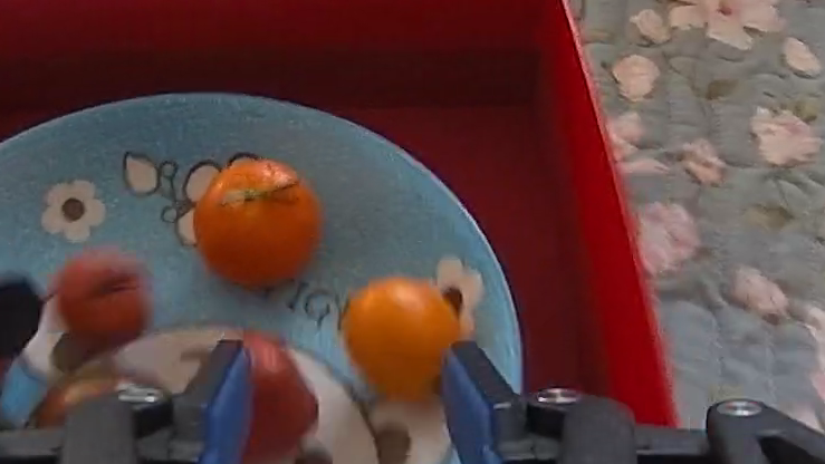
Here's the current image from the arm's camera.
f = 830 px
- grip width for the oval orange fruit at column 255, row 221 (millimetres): 38
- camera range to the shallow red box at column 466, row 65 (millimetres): 304
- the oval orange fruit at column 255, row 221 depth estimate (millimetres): 245
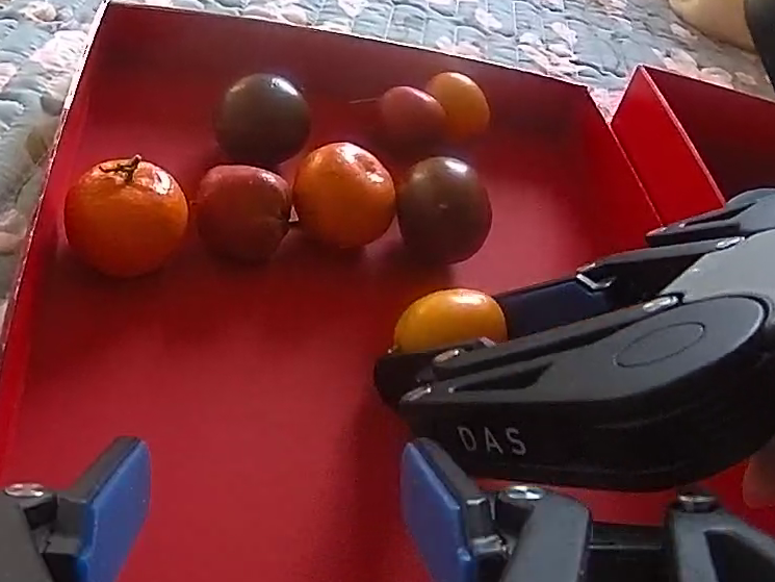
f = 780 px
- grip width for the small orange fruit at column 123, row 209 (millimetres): 40
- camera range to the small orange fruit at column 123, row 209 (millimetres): 247
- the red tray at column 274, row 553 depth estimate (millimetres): 207
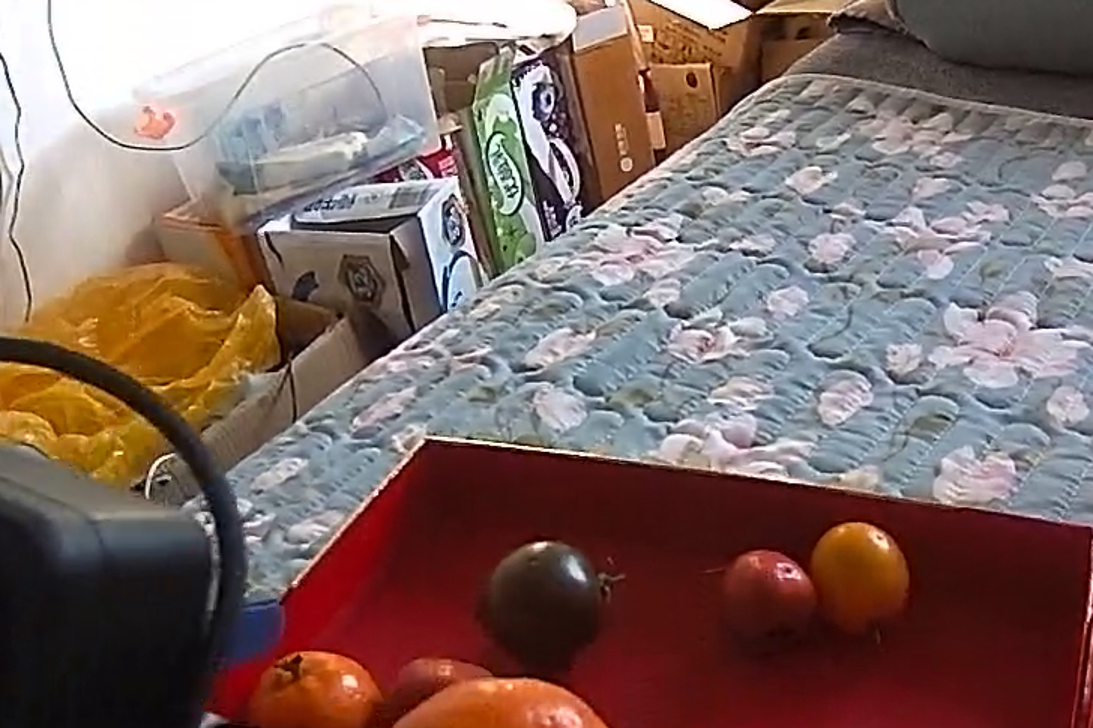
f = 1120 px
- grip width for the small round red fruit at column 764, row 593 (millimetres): 28
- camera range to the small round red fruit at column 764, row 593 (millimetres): 325
